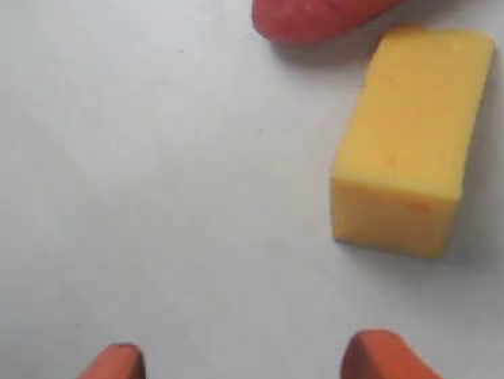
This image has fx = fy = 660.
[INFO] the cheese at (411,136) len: 7 cm
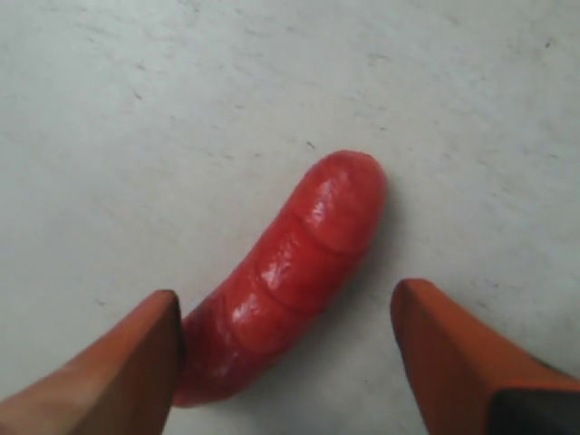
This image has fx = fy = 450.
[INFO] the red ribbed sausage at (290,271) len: 9 cm
